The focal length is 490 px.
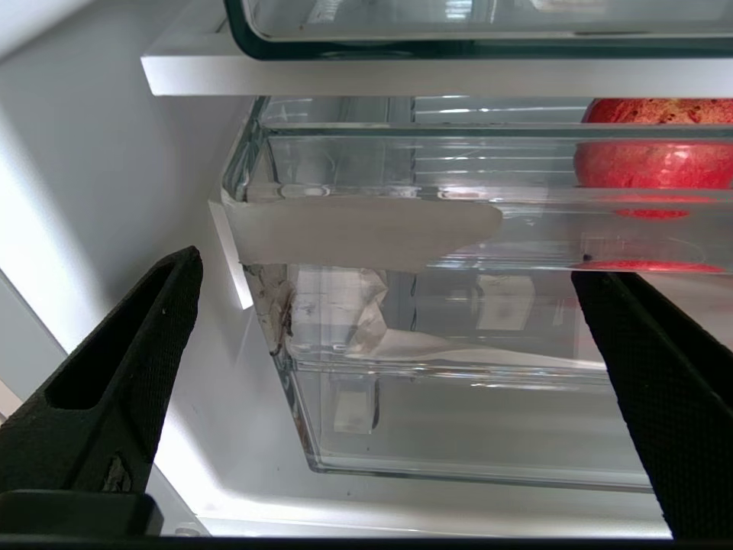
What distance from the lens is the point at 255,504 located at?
0.614 feet

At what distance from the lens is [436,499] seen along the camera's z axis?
0.20m

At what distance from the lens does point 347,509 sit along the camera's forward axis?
0.20 meters

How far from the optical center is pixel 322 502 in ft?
0.63

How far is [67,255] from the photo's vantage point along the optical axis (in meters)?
0.11

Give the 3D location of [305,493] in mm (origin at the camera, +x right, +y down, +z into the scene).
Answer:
(-24, 86, 195)

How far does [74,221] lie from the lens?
0.344ft

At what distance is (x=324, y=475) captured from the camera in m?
0.20

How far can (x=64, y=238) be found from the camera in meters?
0.10

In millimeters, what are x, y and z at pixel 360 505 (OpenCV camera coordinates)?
(-3, 93, 199)

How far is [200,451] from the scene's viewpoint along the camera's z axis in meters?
0.17
